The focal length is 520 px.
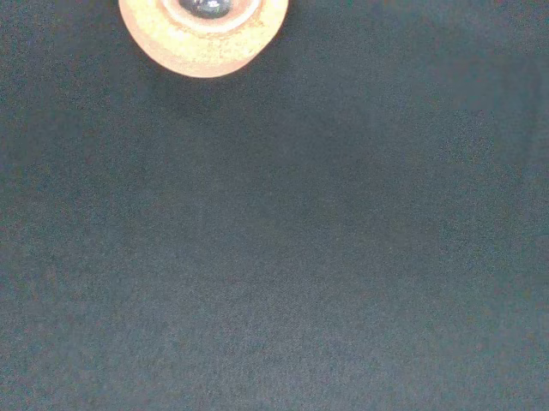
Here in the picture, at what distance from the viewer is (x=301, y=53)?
287 mm

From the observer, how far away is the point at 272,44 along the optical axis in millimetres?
282

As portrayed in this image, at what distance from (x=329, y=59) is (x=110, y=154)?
129mm

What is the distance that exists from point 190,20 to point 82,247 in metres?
0.12

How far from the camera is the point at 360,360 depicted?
0.30 metres

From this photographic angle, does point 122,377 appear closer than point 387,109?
Yes

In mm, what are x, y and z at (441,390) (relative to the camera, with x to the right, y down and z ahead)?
(99, 111, 319)

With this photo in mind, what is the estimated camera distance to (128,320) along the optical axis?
0.27 metres

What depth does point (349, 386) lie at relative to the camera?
301mm

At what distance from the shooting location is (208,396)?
0.28 meters

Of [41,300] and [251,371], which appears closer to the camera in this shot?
[41,300]

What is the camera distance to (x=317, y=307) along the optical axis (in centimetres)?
29.4

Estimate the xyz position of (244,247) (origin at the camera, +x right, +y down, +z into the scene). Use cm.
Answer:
(-1.8, 2.2, 28.1)

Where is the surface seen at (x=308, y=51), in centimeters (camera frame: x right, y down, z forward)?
(1.7, -8.5, 28.8)

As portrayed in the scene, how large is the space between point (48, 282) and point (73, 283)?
0.01m

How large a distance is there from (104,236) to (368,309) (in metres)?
0.15

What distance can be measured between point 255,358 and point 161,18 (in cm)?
17.8

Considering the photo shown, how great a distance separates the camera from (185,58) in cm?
24.4

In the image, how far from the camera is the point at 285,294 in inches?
11.37

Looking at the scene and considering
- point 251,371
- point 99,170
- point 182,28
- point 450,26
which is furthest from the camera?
point 450,26

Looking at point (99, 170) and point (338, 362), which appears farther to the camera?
point (338, 362)

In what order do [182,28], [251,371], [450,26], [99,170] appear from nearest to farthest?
[182,28] → [99,170] → [251,371] → [450,26]

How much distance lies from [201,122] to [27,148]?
0.08 m
